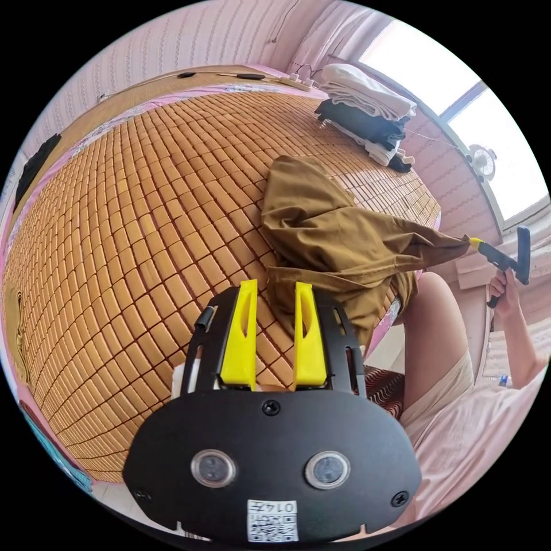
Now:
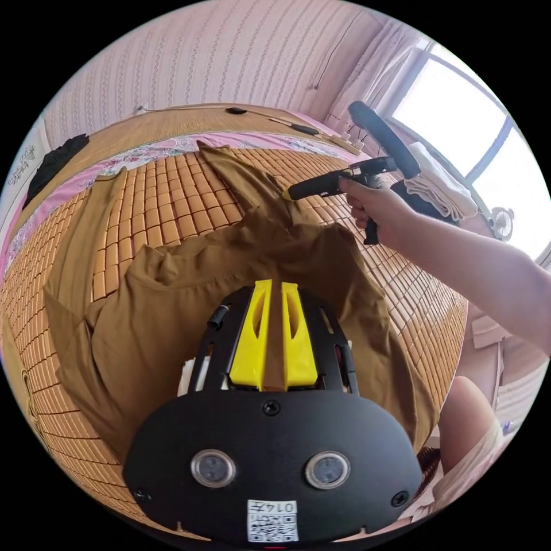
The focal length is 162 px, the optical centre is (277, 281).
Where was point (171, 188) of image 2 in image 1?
[122, 138]
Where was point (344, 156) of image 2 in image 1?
[286, 91]
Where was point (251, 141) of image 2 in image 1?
[189, 94]
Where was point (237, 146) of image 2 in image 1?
[175, 101]
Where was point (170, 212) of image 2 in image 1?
[119, 149]
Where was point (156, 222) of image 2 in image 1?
[111, 156]
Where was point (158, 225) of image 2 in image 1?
[112, 158]
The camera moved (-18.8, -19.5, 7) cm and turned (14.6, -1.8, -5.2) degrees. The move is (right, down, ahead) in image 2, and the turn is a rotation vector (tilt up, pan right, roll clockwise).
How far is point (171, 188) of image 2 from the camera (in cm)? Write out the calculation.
Match in image 1: (122, 138)
Lens distortion: too large to triangulate
Estimated depth ≈ 24.9 cm
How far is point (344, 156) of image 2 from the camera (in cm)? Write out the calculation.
Match in image 1: (286, 91)
Lens distortion: too large to triangulate
Estimated depth ≈ 62.9 cm
